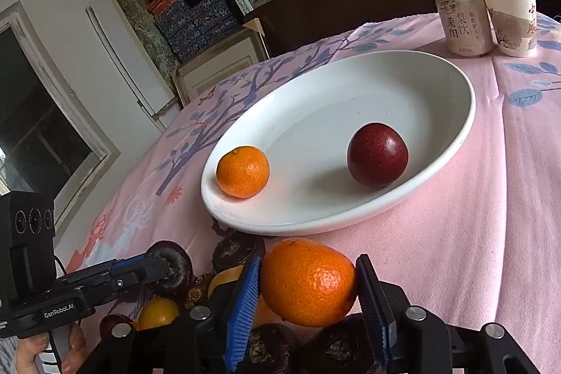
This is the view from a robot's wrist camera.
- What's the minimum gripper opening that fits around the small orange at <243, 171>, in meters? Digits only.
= 0.048
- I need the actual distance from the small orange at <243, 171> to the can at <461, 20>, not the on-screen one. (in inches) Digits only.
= 11.6
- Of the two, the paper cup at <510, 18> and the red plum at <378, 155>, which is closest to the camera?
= red plum
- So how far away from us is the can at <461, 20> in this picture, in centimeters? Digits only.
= 23.5
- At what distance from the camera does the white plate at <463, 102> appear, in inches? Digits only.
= 6.8
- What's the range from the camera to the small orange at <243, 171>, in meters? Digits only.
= 0.216
